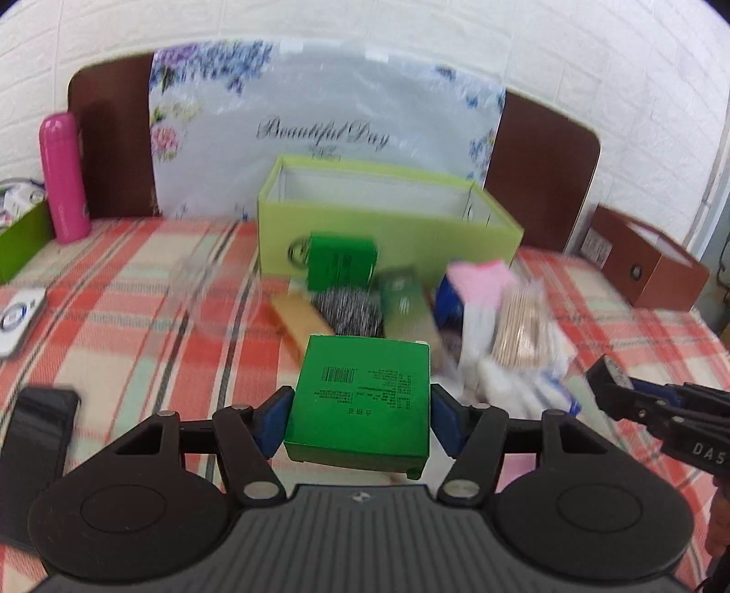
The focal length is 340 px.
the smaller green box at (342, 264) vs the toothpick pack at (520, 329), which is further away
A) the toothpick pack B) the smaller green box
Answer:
B
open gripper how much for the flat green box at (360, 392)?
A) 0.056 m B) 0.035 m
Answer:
A
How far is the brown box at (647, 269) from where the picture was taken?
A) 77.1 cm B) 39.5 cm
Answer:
B
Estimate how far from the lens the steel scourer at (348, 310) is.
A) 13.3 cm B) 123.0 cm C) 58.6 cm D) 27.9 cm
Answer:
D
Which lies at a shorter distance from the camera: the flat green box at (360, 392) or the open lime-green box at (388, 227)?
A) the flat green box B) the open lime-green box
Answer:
A
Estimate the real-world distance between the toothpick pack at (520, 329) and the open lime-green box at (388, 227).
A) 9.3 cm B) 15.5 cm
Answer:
B
